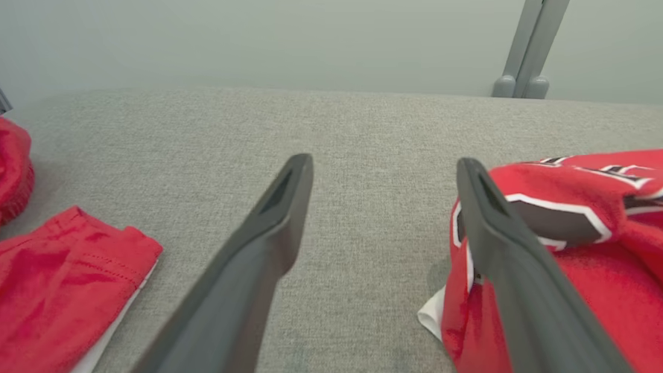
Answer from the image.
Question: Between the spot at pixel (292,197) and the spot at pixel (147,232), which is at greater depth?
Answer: the spot at pixel (147,232)

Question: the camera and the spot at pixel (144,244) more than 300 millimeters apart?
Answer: nope

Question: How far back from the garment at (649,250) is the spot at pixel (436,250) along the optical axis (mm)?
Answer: 102 millimeters

